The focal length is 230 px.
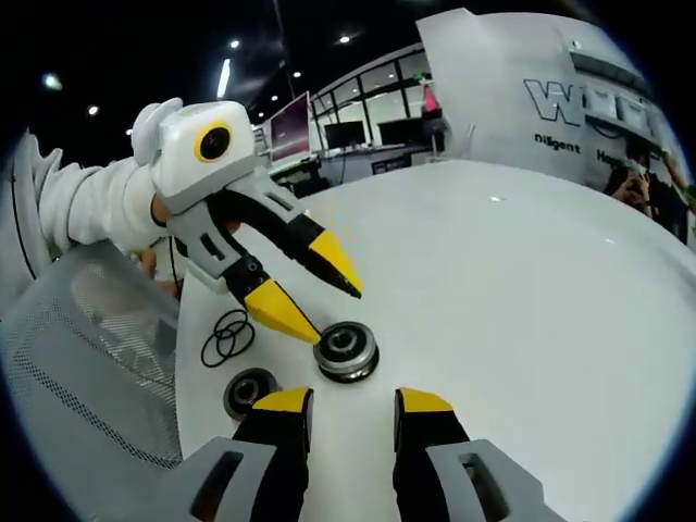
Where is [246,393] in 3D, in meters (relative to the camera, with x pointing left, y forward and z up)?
(0.065, 0.120, -0.073)

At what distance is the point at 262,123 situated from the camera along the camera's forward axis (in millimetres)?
4161

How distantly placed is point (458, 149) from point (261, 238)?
7.436 ft

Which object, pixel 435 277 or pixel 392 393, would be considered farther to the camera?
pixel 435 277

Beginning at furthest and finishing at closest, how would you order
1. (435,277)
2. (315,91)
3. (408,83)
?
(315,91) > (408,83) > (435,277)

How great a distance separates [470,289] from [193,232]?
0.742 ft

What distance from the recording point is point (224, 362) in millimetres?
170

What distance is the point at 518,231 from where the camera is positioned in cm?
26.3

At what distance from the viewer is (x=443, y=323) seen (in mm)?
165

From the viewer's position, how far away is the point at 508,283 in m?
0.18

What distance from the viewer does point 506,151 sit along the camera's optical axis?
4.765 ft

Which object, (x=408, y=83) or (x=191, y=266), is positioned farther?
(x=408, y=83)

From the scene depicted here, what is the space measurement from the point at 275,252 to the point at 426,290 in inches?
9.38

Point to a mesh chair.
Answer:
[76,360]

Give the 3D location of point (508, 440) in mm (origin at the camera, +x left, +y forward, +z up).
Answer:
(-86, 79, -90)

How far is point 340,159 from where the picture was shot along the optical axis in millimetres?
2119

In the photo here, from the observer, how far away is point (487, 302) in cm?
17.1

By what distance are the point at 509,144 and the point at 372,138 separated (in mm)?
2797
